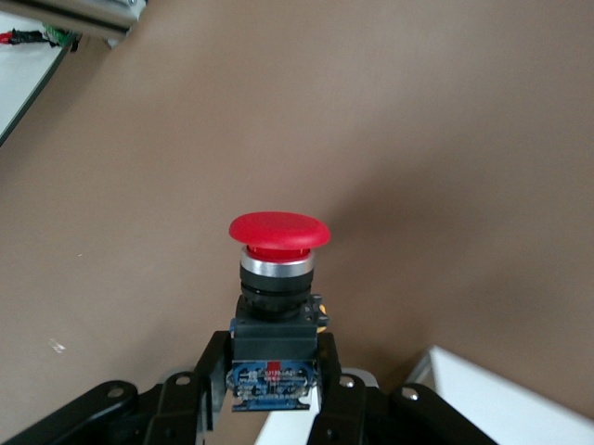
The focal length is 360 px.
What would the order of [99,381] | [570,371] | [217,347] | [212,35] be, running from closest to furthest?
1. [217,347]
2. [212,35]
3. [570,371]
4. [99,381]

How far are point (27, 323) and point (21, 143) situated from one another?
0.337 metres

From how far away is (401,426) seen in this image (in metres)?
0.103

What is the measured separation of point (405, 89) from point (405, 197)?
0.123 metres

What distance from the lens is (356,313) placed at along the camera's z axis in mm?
498

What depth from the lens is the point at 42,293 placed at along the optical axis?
61.8cm

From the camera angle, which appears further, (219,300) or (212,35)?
(219,300)

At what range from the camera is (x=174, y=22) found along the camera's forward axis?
0.427 metres

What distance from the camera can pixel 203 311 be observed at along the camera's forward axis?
1.817 feet

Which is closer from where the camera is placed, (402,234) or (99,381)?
(402,234)

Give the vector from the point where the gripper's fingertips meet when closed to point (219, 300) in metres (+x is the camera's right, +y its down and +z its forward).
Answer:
(-0.109, 0.056, 0.377)

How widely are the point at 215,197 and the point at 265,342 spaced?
373mm

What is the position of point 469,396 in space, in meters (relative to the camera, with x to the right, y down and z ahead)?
(0.210, 0.213, 0.440)

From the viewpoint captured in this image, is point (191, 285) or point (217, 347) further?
point (191, 285)

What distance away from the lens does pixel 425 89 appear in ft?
1.285

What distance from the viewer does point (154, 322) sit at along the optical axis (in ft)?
1.909

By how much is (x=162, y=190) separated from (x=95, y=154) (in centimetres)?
11.2

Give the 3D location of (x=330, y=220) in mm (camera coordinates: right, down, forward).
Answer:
(41, -5, 463)

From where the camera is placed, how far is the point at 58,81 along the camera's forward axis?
483 millimetres

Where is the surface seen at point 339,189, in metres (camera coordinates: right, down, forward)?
(0.050, -0.043, 0.448)

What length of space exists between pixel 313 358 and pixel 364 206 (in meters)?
0.325

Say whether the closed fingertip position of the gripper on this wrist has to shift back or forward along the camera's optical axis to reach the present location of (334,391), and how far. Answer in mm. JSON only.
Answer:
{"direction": "back", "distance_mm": 52}

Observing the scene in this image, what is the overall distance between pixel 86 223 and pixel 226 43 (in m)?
0.347

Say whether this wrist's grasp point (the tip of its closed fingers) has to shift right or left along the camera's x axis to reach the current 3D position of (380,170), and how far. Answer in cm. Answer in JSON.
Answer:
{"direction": "right", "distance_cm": 10.7}

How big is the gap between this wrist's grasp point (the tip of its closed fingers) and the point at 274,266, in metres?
0.054

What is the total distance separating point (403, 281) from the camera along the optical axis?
468mm

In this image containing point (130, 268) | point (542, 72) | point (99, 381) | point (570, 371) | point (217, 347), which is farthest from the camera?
point (99, 381)
